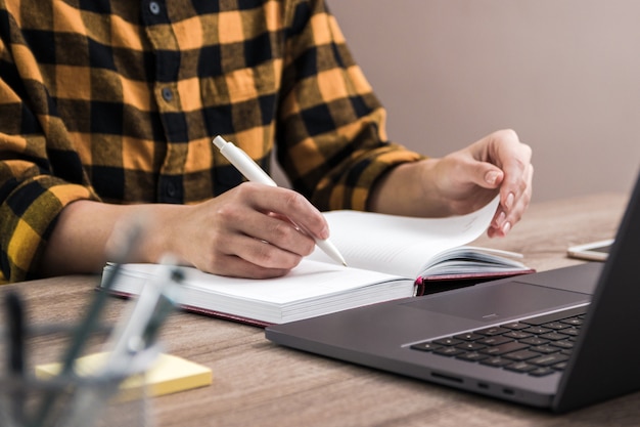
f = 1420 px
Q1. Which object has the greater depth, the laptop keyboard or the open notebook?
A1. the open notebook

Q2. Tell me the distance from the camera to the white pen.
A2. ~109.5 cm

Q3. I need to know: is the spot at x=465, y=353 nearer the camera than the spot at x=140, y=357 is? True or false?
A3. false

Q4. From the viewpoint of this shot, is the spot at x=367, y=348 under 40 cm away? True or false?
A4. false

Q5. From this vantage point, how far off is the spot at x=16, y=313?
A5. ~61.1 cm

Q6. Work out how far the open notebook @ x=357, y=285 is from the laptop keyboard @ x=515, y=343.
A6. ~16.2 cm

Q7. What is the distance between the spot at x=465, y=353 and the white pen @ x=266, y=180, measured point to point?
A7. ~31.4 cm

Q8. If you measured straight from the spot at x=16, y=313 to the spot at x=367, y=348 with a ruler, what would you get?
A8. ~28.8 cm

